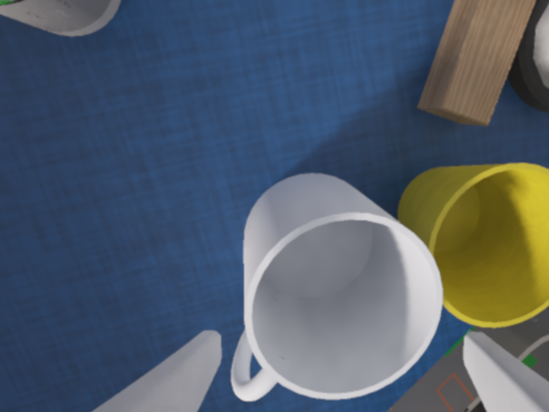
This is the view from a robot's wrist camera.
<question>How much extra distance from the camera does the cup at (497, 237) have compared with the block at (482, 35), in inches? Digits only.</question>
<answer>1.6</answer>
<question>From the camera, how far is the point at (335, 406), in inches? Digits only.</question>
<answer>12.9</answer>
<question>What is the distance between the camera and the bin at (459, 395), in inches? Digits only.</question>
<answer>11.3</answer>
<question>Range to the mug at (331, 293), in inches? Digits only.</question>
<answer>11.9</answer>
